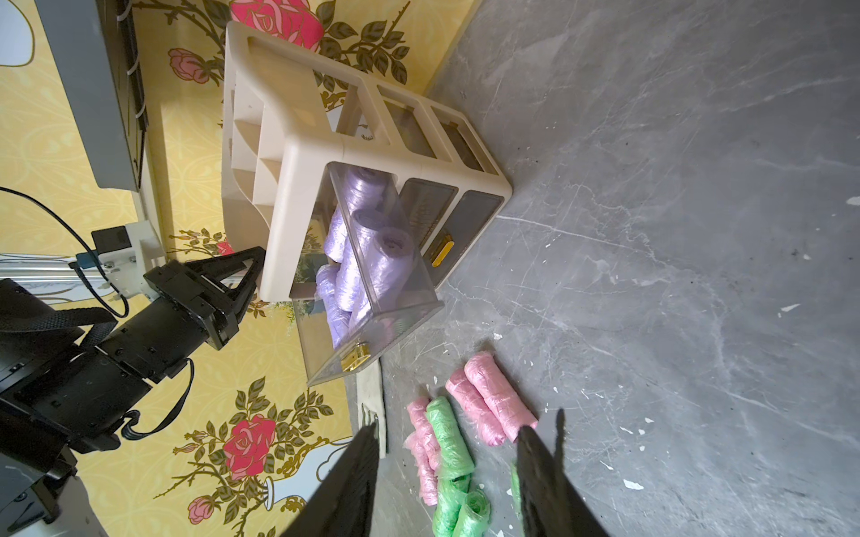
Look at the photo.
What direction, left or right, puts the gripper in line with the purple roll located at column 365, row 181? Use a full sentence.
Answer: From the hand's current position, the purple roll located at column 365, row 181 is to the left.
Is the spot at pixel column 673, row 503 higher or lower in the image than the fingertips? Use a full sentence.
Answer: The spot at pixel column 673, row 503 is lower in the image.
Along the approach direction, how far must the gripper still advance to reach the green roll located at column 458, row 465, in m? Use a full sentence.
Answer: Counting only the direction the gripper points, the green roll located at column 458, row 465 is ahead of the jaw tips by 0.201 m.
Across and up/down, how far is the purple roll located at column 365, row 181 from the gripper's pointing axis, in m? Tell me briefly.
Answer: Go 0.065 m left and 0.036 m up.
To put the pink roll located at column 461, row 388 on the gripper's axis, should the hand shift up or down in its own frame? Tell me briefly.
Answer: Move down.
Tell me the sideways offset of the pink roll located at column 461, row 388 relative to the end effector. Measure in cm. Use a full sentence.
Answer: For the fingers to line up with the pink roll located at column 461, row 388, the hand should shift 2.8 cm right.
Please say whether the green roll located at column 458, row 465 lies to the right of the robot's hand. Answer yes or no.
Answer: yes
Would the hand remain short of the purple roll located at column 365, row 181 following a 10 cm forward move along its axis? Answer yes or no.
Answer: yes
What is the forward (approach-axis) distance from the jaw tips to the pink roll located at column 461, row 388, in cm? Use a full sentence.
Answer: In the pointing direction, the distance still to close between the jaws and the pink roll located at column 461, row 388 is 24.1 cm.
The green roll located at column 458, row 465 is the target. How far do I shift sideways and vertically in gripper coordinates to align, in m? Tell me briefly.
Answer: Go 0.024 m right and 0.326 m down.
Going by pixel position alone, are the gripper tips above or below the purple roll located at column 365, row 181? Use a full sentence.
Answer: In the picture, the gripper tips are below the purple roll located at column 365, row 181.
